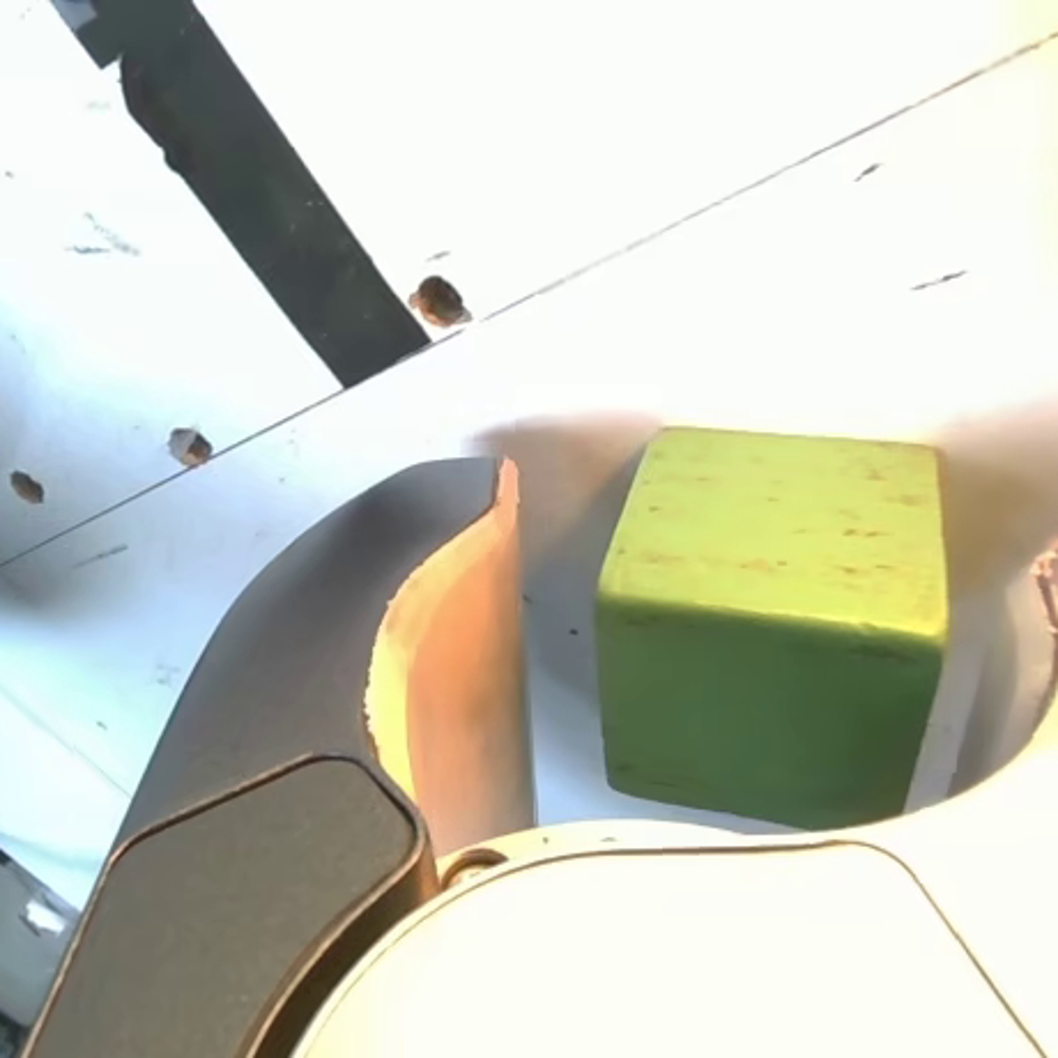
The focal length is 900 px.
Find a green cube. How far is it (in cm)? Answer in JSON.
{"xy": [773, 596], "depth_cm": 10.5}
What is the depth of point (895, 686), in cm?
10.3
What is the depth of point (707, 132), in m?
0.109
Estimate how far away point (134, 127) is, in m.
0.133
